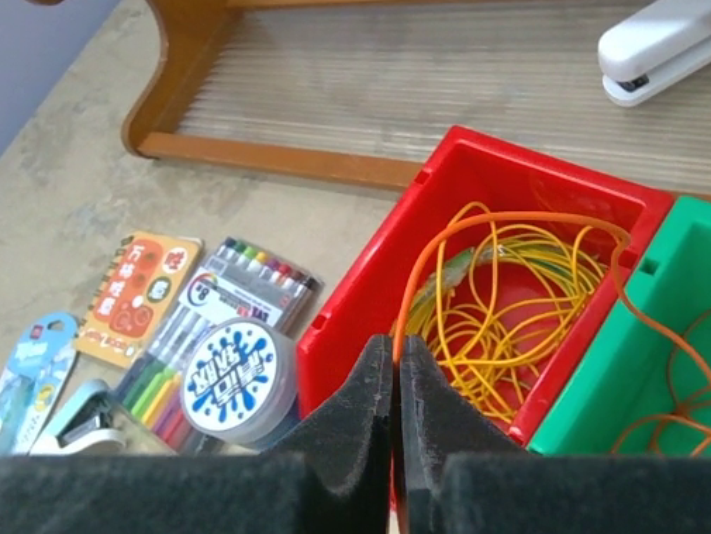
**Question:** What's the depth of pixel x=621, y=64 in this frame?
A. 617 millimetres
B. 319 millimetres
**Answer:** B.

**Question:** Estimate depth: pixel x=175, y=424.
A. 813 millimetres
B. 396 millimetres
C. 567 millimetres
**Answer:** B.

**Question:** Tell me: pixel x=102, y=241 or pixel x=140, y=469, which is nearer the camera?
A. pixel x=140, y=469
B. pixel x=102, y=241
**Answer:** A.

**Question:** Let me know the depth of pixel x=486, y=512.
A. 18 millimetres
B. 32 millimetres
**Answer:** B.

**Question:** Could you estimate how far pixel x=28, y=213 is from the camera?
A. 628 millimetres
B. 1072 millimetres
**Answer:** A.

